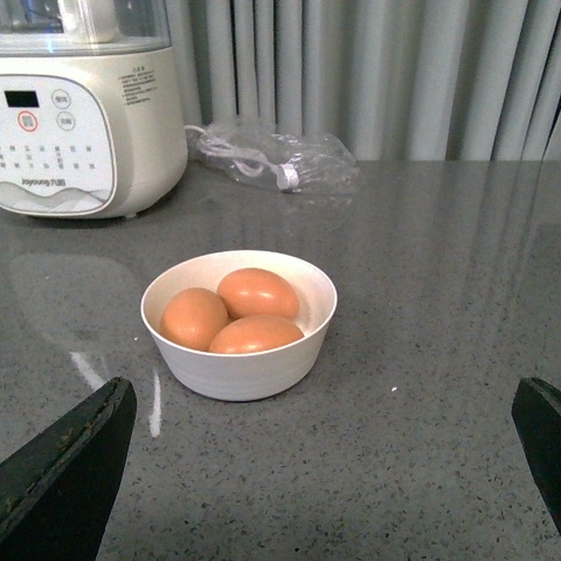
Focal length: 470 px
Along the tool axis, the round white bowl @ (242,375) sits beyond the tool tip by 11.6 cm.
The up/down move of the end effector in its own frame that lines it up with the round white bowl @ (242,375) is 9.6 cm down.
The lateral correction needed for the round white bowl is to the left.
